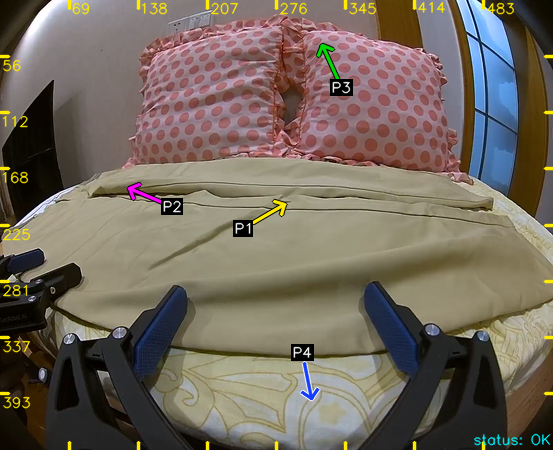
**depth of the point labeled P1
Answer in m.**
0.225 metres

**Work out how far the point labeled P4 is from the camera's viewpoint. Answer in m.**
0.068 metres

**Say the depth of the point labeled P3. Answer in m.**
0.374 metres

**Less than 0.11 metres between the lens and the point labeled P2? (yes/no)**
No

